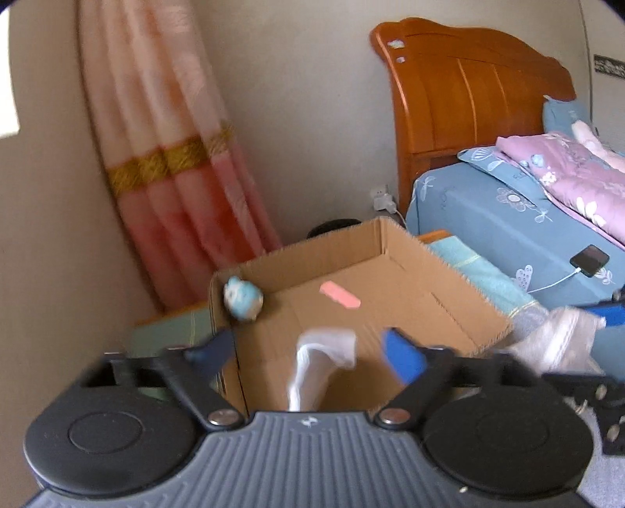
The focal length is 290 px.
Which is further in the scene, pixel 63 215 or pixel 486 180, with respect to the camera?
pixel 486 180

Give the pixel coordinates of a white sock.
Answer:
(320, 367)

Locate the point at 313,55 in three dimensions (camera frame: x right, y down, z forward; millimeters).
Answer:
(13, -745, 855)

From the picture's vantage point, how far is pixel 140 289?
0.567 meters

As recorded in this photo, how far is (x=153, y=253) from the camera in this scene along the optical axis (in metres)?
0.596

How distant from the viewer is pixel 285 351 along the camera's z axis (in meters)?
0.315

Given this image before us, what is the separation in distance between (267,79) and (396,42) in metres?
0.507

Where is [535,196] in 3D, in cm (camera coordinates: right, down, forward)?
(73.5, -21.3, 71.6)

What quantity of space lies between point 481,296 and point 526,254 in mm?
542

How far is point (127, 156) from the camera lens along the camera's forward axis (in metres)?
0.496

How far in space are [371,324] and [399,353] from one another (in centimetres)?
21.3

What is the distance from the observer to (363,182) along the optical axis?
1.179 m

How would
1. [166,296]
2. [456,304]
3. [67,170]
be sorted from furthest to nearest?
[166,296] → [67,170] → [456,304]

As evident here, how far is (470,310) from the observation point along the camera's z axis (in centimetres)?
26.6

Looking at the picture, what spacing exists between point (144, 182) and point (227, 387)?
0.492 meters

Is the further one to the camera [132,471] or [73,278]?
[73,278]

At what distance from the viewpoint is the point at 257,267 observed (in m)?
0.377

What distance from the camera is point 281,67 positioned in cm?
85.0
